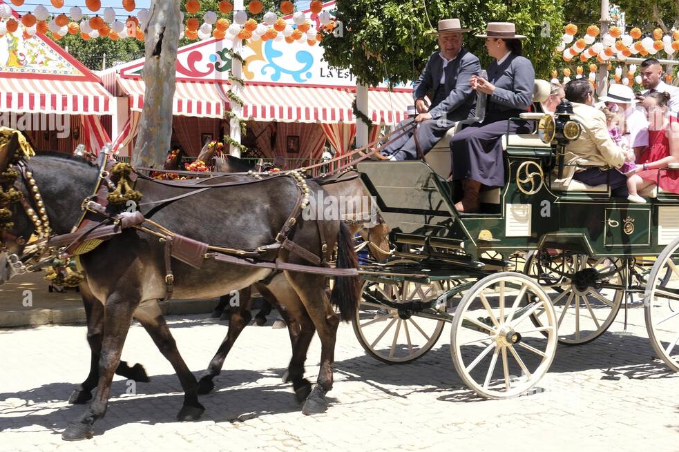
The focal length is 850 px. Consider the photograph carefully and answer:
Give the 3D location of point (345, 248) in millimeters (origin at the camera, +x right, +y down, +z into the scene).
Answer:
(47, 172, 6424)

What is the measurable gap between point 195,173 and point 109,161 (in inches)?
26.9

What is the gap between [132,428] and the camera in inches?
221

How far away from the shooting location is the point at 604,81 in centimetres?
2051

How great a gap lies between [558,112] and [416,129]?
1120mm

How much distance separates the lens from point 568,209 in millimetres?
6958

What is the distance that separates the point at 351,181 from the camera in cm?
784

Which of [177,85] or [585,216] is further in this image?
[177,85]

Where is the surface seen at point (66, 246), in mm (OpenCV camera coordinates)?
(-1732, 127, 5404)

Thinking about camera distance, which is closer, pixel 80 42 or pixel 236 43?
pixel 236 43

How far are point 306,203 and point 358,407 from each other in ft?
5.10

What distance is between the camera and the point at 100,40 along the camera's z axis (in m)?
53.2

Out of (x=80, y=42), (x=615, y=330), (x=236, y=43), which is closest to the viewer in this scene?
(x=615, y=330)

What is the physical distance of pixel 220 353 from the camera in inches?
268

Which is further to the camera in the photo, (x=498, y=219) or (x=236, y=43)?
(x=236, y=43)

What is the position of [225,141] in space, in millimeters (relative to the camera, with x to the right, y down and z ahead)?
(-2279, -1698, 17065)

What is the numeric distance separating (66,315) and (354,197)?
13.3 feet

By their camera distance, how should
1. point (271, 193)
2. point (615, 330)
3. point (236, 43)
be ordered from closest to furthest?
point (271, 193)
point (615, 330)
point (236, 43)

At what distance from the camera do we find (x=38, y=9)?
464 inches

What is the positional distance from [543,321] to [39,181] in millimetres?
5848

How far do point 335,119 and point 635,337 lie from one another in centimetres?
1181

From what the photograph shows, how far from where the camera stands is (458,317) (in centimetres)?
608

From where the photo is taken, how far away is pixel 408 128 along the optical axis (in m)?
7.04
